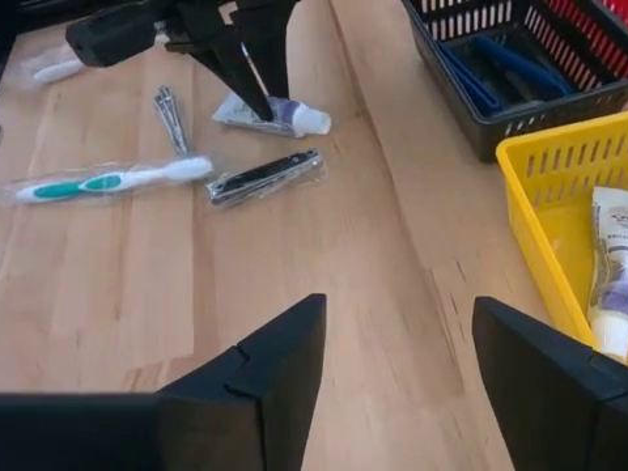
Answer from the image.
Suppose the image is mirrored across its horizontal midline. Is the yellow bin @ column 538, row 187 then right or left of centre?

right

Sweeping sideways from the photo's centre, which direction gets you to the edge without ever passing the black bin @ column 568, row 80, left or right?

left

